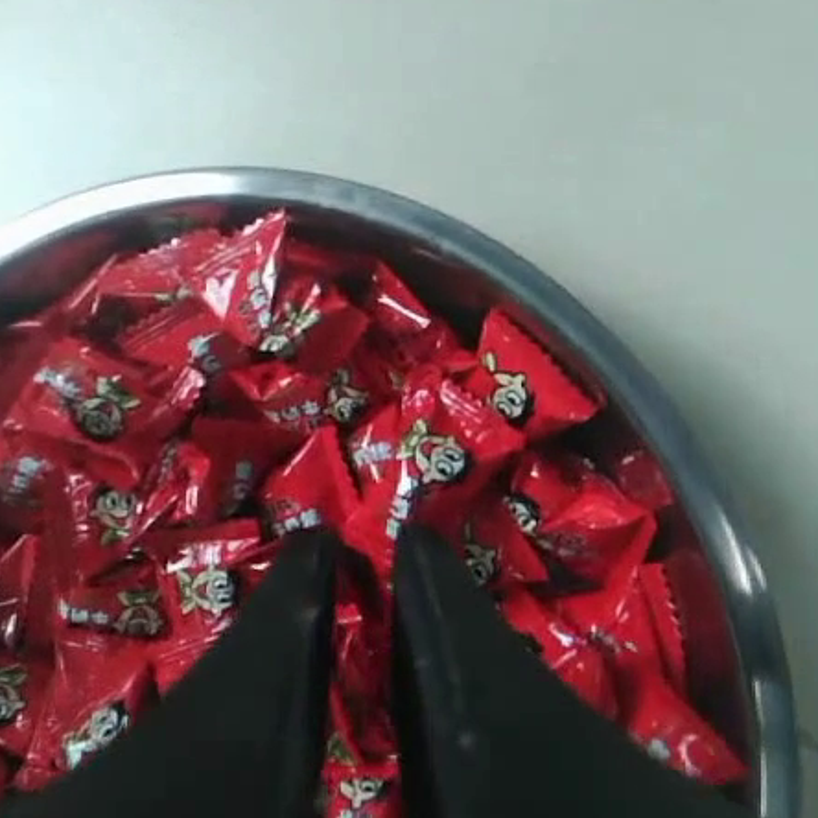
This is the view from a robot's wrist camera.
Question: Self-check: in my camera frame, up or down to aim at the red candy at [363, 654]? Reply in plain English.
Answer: For the fingers to point right at the red candy at [363, 654], the wrist-cam view says move down.

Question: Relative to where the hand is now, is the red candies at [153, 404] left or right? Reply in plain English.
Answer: Compared with the jaws, the red candies at [153, 404] is off to the left.

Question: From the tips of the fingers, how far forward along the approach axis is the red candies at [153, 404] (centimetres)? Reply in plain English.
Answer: In the pointing direction, the distance still to close between the jaws and the red candies at [153, 404] is 8.8 cm.

